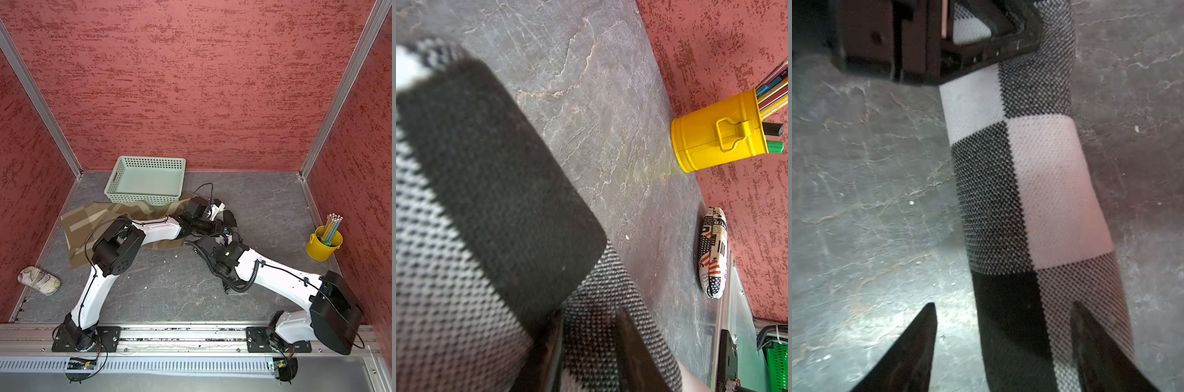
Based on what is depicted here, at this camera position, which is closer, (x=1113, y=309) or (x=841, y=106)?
(x=1113, y=309)

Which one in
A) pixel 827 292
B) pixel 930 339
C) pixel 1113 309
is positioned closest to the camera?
pixel 930 339

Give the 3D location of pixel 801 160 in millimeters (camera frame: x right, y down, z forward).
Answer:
(-148, -26, 185)

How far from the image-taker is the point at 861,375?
0.182m

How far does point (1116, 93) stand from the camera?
191mm

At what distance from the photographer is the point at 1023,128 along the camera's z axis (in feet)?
0.389

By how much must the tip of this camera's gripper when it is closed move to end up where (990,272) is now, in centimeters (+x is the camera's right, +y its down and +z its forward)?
(-0.5, -1.0, 2.9)

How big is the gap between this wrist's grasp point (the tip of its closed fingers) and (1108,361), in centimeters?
4.4

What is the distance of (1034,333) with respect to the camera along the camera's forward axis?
0.363 ft

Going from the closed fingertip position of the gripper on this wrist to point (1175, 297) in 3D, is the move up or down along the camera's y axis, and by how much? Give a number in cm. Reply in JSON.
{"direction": "down", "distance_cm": 3.5}

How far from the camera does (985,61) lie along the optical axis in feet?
0.369

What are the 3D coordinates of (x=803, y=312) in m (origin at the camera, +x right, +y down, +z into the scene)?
(-0.144, 0.085, 0.182)

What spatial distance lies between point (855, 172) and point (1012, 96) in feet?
0.463

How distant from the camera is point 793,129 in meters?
0.185

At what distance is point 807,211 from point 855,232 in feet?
0.133

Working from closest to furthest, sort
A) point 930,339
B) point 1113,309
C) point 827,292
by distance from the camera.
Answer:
point 930,339, point 1113,309, point 827,292

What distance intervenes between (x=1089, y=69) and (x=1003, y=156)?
13.9 cm

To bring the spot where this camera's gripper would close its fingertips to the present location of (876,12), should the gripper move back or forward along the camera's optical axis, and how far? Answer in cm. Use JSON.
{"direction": "back", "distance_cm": 2.5}

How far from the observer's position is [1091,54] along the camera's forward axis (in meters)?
0.191

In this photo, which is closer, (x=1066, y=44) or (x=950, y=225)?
(x=1066, y=44)

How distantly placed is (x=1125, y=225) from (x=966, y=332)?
16.1cm

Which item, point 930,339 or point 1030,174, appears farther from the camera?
point 1030,174

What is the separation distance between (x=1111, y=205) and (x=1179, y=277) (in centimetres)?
8.7

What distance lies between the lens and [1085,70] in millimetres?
191

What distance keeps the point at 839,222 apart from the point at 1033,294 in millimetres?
162

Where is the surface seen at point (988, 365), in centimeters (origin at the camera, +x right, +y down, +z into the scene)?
(0.1, 9.3, 13.0)

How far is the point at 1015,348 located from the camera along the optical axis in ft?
0.380
